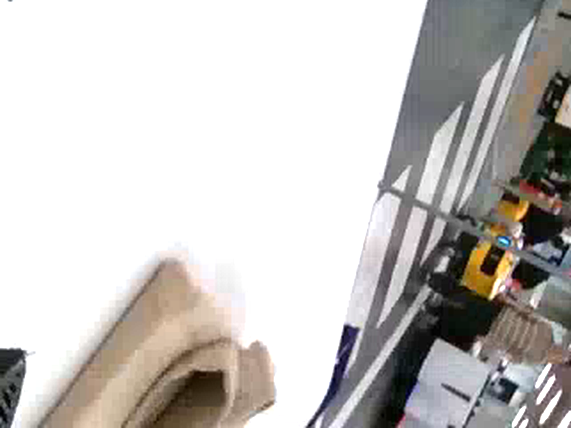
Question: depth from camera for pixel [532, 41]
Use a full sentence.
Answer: Pixel [532, 41] sits 636.0cm from the camera.

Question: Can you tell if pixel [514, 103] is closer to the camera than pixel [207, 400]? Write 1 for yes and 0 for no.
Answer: 0

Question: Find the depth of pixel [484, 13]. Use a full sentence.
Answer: The camera's distance to pixel [484, 13] comes out to 444.8cm.

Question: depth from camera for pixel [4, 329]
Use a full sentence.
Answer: The distance from the camera to pixel [4, 329] is 33.3cm.

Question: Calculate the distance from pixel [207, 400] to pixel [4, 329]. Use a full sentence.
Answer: The actual distance between pixel [207, 400] and pixel [4, 329] is close to 15.5cm.

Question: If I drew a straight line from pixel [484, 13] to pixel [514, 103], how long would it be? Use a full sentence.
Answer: In the real scene, pixel [484, 13] and pixel [514, 103] are separated by 277.4cm, point to point.

